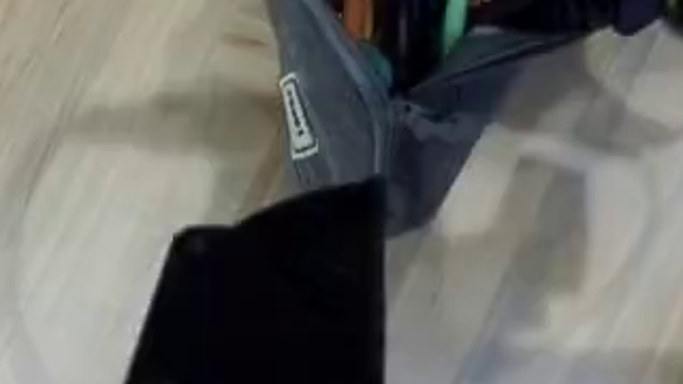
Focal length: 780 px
### Estimate how far from the lens point (48, 282) is. Use cm.
The range from the camera to point (48, 282) is 38.6 centimetres.

### Which is nearest the camera out of point (592, 284) and the bag at pixel (366, 71)?
Between point (592, 284) and the bag at pixel (366, 71), the one closer to the camera is the bag at pixel (366, 71).

### What's nearer the camera in this picture, point (417, 101) or point (182, 116)?
In the depth comparison of point (417, 101) and point (182, 116), the closer one is point (417, 101).

### Tell me how far into the scene point (191, 103) sits, measured from the camera. Use cm.
The z-distance from the camera to point (191, 103) is 38.7 centimetres.

